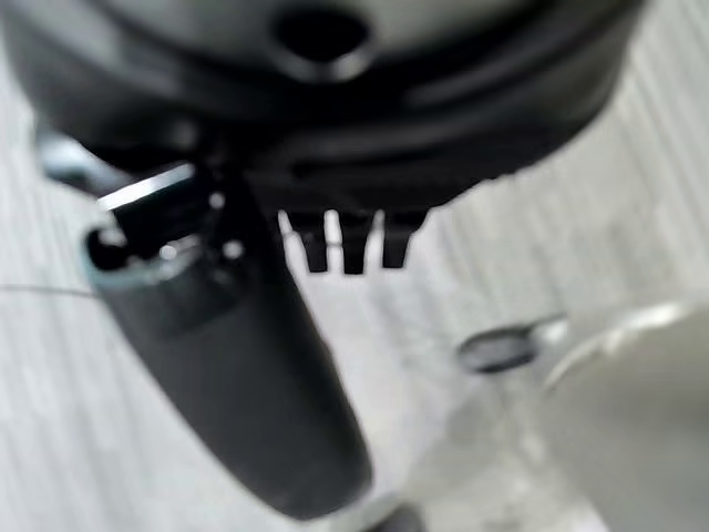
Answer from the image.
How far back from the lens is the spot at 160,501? approx. 632 millimetres
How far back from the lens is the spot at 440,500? approx. 609 millimetres
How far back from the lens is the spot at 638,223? approx. 589 millimetres
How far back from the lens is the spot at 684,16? approx. 604 millimetres
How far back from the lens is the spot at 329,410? approx. 79 millimetres
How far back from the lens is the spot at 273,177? approx. 62 millimetres
